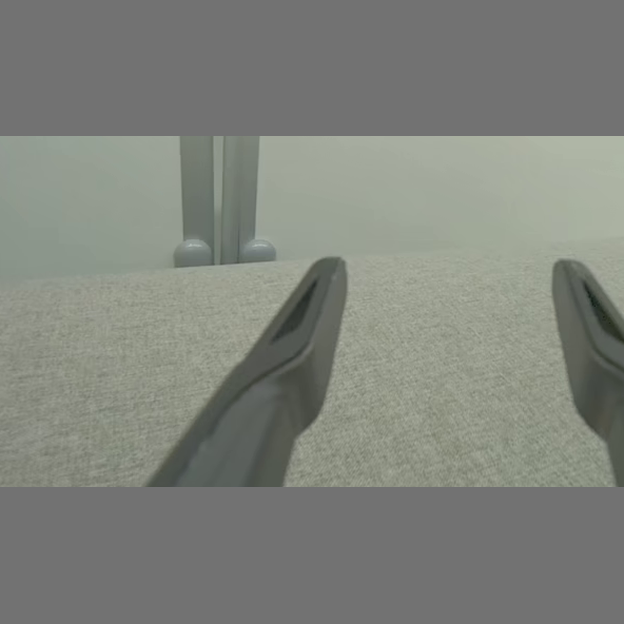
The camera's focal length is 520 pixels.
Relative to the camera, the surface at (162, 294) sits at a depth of 0.289 m.
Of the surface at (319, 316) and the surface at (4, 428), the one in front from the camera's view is the surface at (319, 316).
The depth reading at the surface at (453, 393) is 0.220 m.
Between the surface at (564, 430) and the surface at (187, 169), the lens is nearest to the surface at (564, 430).
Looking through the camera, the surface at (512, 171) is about 0.704 m away.
